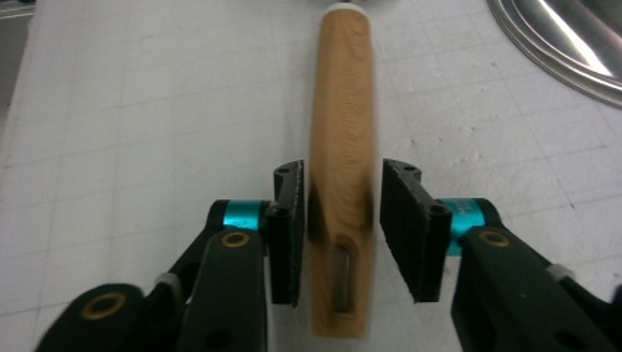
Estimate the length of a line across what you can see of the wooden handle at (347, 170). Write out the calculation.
Physical size ≈ 1.8 cm
Edge pixels: (310, 170), (373, 171)
Apparent size = √((373 − 310)² + (171 − 170)²) = 63 px
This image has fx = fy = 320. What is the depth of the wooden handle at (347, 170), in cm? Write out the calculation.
Distance = focal length × physical size / apparent size = 320 × 1.8 / 63 = 9.1 cm
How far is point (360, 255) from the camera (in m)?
0.08
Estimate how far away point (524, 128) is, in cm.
12.9
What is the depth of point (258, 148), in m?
0.13
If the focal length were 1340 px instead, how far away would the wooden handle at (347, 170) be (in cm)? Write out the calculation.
Distance = focal length × physical size / apparent size = 1340 × 1.8 / 63 = 38.3 cm
